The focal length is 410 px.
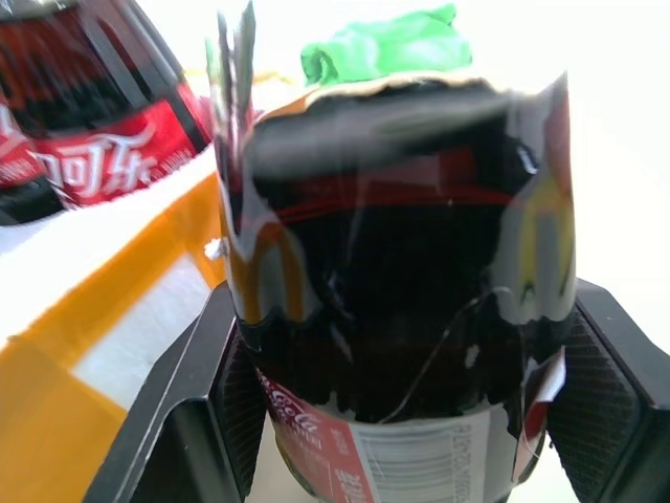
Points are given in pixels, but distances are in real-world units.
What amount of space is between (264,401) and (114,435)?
0.05 m

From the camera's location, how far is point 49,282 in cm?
8.5

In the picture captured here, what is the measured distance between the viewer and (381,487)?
0.06m

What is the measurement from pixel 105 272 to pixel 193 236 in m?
0.02

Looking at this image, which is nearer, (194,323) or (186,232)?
(194,323)

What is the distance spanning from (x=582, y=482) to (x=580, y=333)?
0.93 inches

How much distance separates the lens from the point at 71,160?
0.11 metres

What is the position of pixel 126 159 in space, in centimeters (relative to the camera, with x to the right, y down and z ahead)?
(-5.4, -2.4, 11.0)

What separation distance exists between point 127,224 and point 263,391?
55 mm

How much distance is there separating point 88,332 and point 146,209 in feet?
0.10

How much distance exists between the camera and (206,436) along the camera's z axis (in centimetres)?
5.8

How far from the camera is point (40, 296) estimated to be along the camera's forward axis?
8.2 centimetres

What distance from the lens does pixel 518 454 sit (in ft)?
0.21

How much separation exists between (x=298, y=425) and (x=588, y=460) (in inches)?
1.78

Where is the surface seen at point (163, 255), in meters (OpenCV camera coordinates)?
(-0.039, 0.001, 0.097)

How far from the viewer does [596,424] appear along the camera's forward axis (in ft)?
0.20

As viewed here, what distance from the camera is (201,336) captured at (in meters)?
0.07

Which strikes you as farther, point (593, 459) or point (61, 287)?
point (61, 287)

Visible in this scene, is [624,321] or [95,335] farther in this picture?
[95,335]

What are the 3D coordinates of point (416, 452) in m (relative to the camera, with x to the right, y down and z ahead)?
(0.012, 0.028, 0.057)

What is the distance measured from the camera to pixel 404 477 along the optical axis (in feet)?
0.20
